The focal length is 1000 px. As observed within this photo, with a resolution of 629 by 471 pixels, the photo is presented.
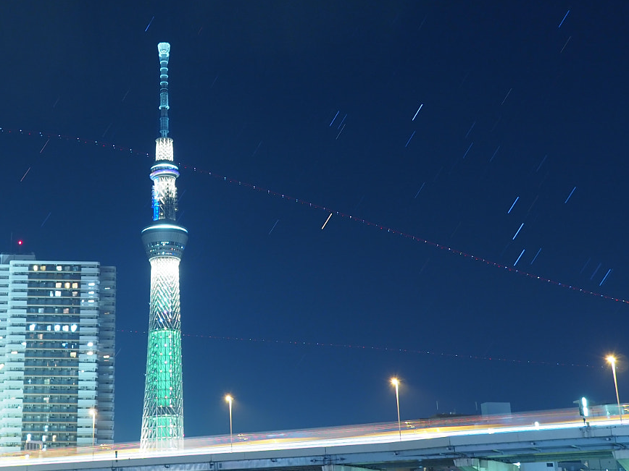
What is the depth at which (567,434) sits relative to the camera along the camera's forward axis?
73.1 metres

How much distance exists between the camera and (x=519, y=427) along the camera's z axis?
2977 inches

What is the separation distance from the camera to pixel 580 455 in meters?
74.6

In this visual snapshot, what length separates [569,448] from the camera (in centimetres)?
7358

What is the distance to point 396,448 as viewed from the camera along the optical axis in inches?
3071

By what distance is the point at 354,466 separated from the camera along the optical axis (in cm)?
8212

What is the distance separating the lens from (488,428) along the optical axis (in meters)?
76.1

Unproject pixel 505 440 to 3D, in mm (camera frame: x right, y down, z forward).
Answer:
(13120, 14387, 74806)

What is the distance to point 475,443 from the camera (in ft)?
247

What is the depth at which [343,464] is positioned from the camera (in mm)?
81525
